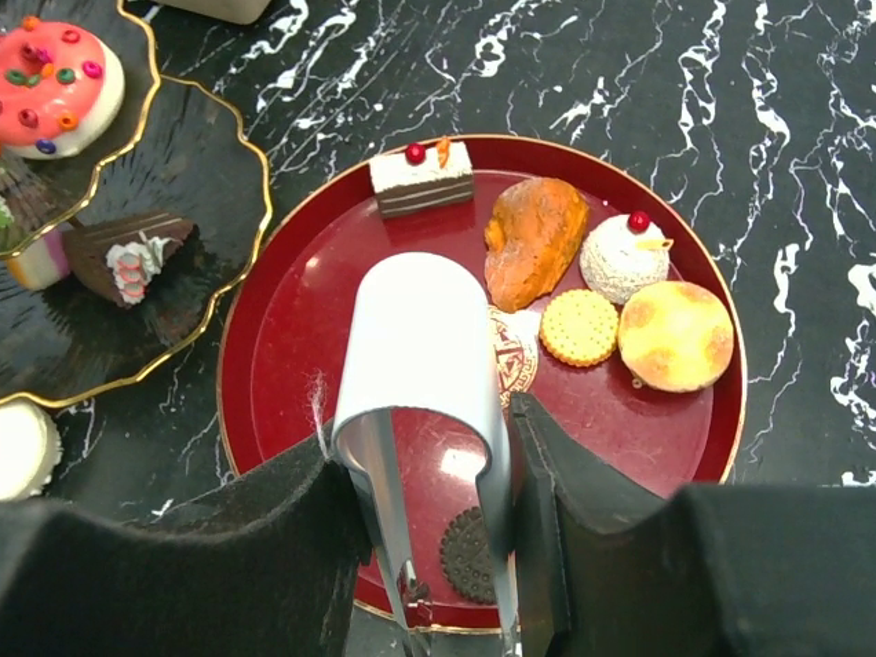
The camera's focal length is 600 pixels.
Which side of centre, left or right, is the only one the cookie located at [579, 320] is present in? right
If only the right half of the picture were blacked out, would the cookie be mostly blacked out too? yes
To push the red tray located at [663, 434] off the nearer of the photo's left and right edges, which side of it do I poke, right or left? left
